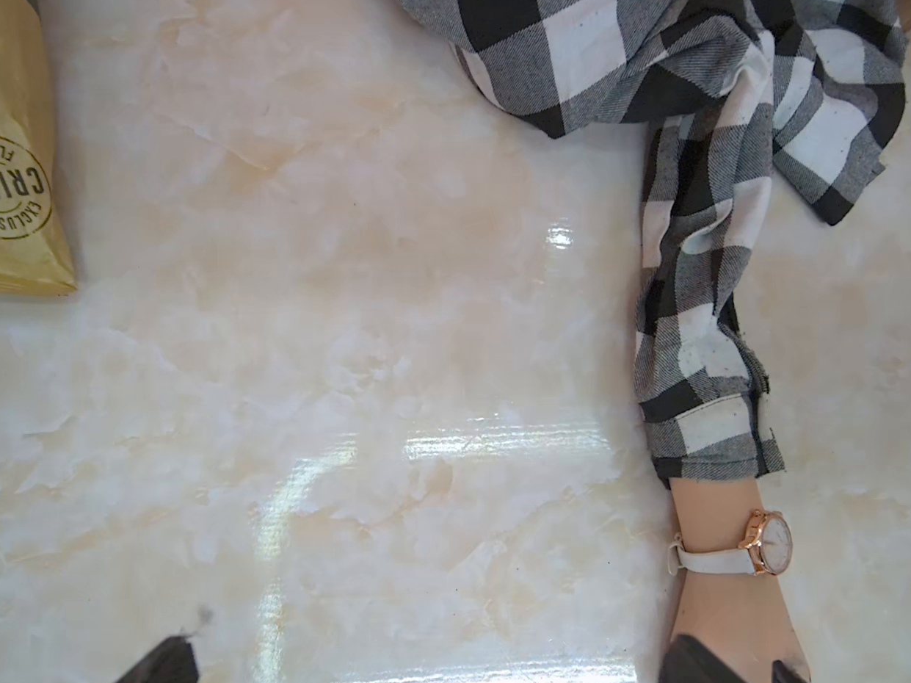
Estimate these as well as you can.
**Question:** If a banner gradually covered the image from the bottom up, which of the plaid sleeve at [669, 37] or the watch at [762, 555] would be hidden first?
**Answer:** the watch

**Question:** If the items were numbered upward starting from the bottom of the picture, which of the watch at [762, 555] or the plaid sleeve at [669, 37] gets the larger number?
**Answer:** the plaid sleeve

